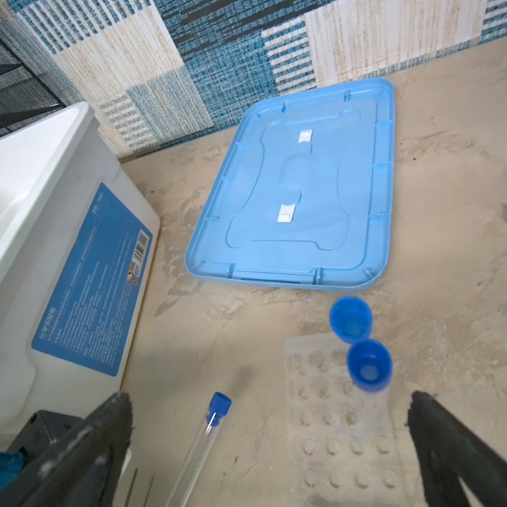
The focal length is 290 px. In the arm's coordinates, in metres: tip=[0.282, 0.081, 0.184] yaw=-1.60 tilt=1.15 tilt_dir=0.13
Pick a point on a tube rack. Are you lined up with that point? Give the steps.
Tube rack: at (334, 442)
Where the gripper would land if lowered vertically: (341, 454)
Error right in the picture ≈ -0.004 m
Error up in the picture ≈ 0.008 m
Picture right, in the arm's axes = (cos(yaw), sin(yaw)) = (cos(-1.60), sin(-1.60)) = (-0.029, -1.000)
Picture up, in the arm's axes = (-sin(yaw), cos(yaw)) = (1.000, -0.029)
Move = error right · picture right + error up · picture up = -0.004 · (-0.029, -1.000) + 0.008 · (1.000, -0.029) = (0.008, 0.004) m
New position = tip + move = (0.282, 0.081) + (0.008, 0.004) = (0.290, 0.085) m
Distance to move = √(0.008² + 0.004²) = 0.009 m
Lined up (within 0.02 m)? 0.009 < 0.02, so yes
